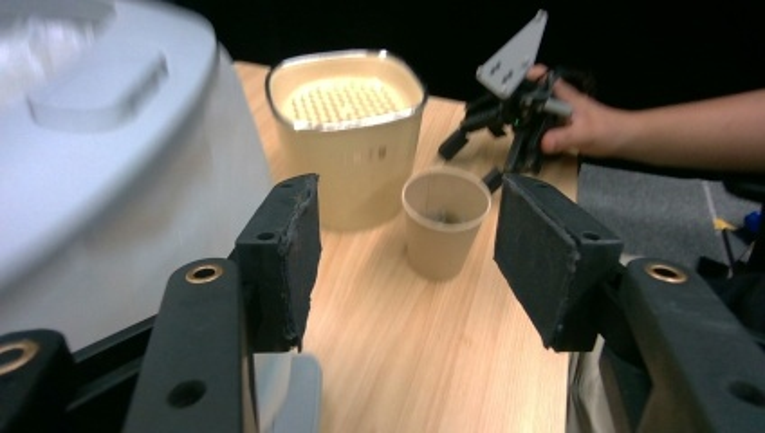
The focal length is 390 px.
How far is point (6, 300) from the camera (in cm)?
6.8
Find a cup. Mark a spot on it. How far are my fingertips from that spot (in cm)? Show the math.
Where the fingertips would meet: at (417, 223), depth: about 11.2 cm
Cup: at (444, 193), depth: about 36.2 cm
Ahead = object depth - fingertip depth = 36.2 - 11.2 = 25.0 cm
Right of the fingertips: about 4.7 cm
Down from the fingertips: about -2.3 cm
Total distance = sqrt(ahead^2 + right^2 + down^2) = sqrt(25.0^2 + 4.7^2 + (-2.3)^2) = 25.5 cm
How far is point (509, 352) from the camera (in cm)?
31.6
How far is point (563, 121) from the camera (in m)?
0.409
